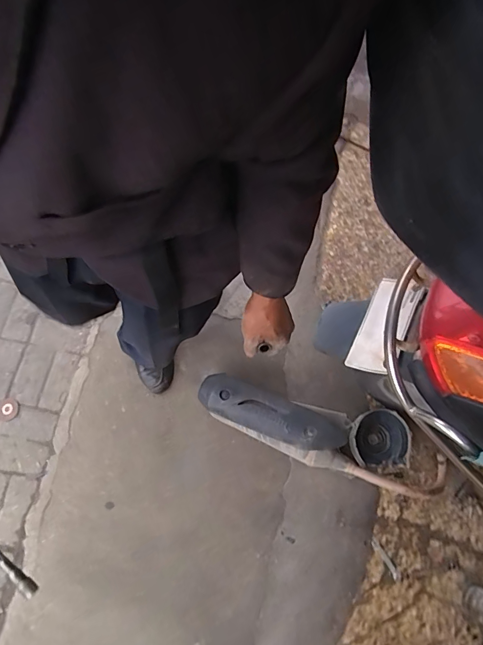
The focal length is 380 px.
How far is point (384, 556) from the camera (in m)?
1.04
